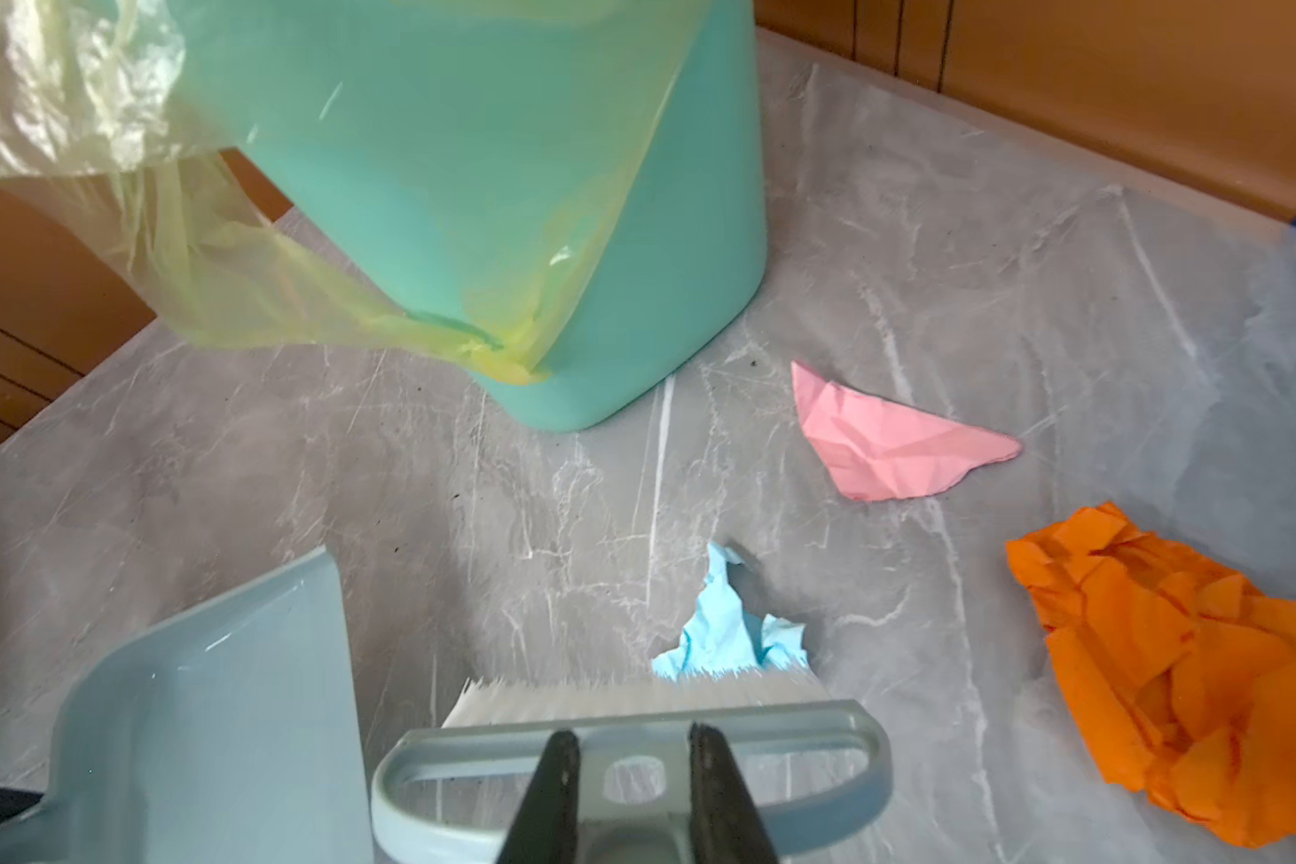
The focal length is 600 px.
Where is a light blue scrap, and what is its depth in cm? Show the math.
Position in the image: (729, 641)
Endpoints: (694, 613), (806, 667)
Size in the image = √((806 - 694)² + (667 - 613)²) = 124 px
Physical size ≈ 5.2 cm
Depth = focal length · physical size / size in the image = 600 · 5.2 / 124 = 25.2 cm
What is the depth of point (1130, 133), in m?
0.336
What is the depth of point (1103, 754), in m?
0.201
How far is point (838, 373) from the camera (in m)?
0.313
